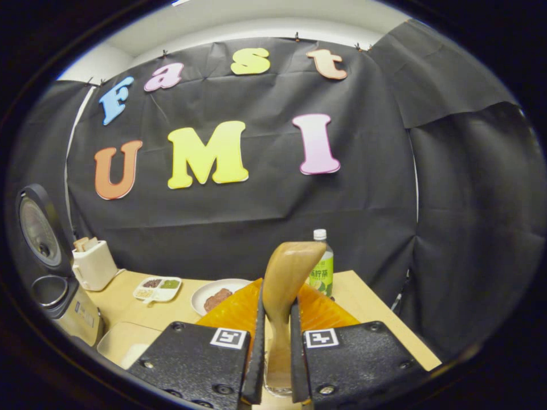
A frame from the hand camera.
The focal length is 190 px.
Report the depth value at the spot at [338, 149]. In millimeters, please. Around 714 mm.
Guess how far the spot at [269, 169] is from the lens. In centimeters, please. Around 73.7 cm.
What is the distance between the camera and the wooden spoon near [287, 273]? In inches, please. Around 3.8 in.
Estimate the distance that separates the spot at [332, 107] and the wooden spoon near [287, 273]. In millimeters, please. Around 846 mm.
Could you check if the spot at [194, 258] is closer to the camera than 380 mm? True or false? False.
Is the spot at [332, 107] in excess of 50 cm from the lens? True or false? True.
